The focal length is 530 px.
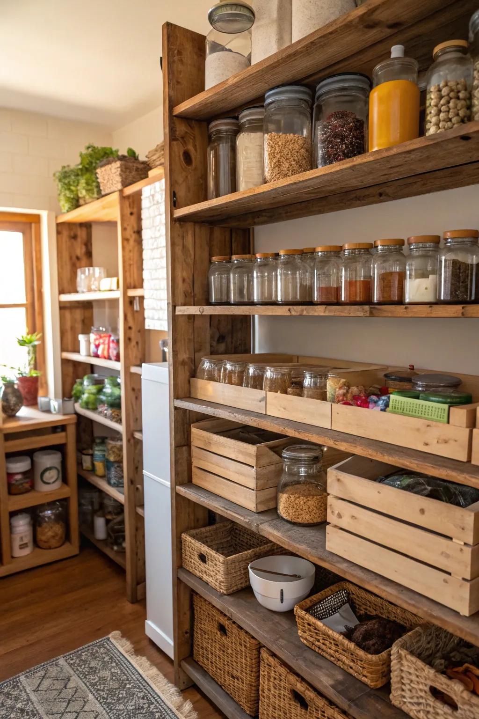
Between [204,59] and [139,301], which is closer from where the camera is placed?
[204,59]

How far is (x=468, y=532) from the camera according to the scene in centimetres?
109

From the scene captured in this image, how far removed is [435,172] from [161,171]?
4.19 ft

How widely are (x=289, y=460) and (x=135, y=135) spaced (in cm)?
242

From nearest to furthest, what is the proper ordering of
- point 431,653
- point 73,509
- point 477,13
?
point 477,13, point 431,653, point 73,509

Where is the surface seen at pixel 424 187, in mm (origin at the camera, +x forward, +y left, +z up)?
(1479, -515, 481)

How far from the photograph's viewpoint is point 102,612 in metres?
2.61

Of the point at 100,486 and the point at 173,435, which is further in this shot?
the point at 100,486

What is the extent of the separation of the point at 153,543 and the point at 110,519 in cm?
98

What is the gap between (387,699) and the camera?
1.33 meters

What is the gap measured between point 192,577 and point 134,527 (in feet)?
2.79

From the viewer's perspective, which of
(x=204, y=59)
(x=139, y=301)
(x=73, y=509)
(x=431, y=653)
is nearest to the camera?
(x=431, y=653)

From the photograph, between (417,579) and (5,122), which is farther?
(5,122)

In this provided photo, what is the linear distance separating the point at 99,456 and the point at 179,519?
4.31 ft

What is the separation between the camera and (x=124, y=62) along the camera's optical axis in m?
2.45

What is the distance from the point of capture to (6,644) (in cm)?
238

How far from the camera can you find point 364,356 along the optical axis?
1788mm

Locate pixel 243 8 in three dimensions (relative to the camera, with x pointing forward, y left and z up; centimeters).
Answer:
(158, -1, 104)

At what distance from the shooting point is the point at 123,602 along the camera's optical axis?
271 centimetres

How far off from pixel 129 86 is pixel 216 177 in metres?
1.27

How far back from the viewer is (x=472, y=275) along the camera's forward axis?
117 centimetres

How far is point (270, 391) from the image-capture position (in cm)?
163

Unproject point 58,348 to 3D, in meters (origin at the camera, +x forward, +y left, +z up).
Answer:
(3.48, 1.19, 0.07)
